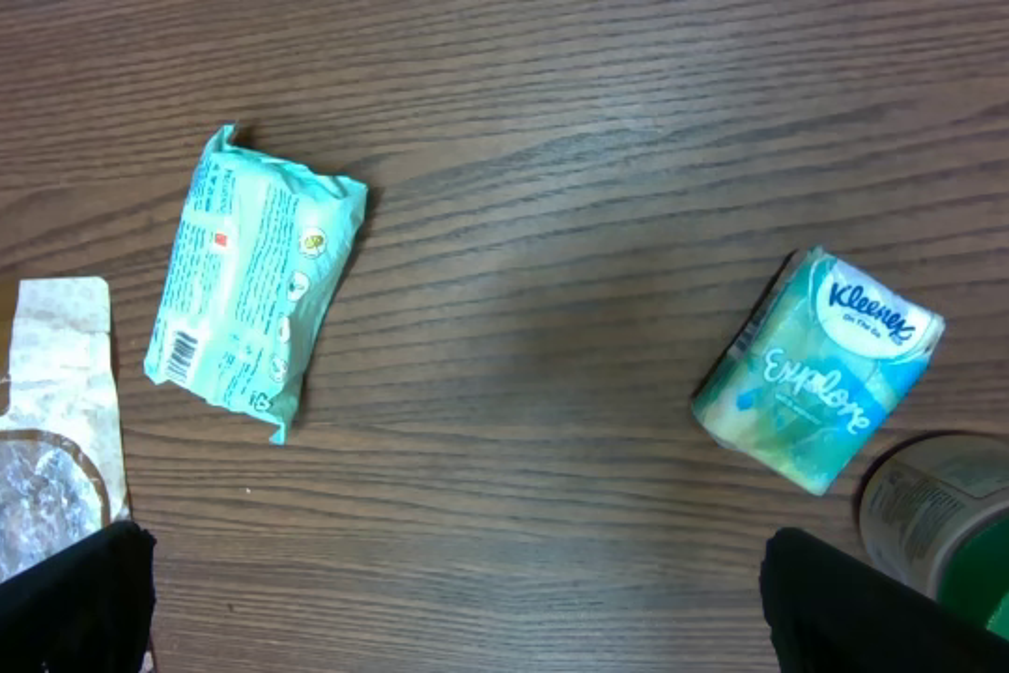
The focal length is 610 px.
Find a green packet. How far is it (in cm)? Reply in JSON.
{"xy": [273, 215], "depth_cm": 24.1}
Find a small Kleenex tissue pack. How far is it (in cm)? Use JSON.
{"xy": [824, 361], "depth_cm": 21.0}
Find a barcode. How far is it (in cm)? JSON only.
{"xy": [185, 343], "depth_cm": 26.5}
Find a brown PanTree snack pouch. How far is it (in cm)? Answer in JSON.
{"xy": [2, 473], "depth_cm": 29.9}
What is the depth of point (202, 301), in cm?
25.8
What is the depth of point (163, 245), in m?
0.29
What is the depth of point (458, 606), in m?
0.29
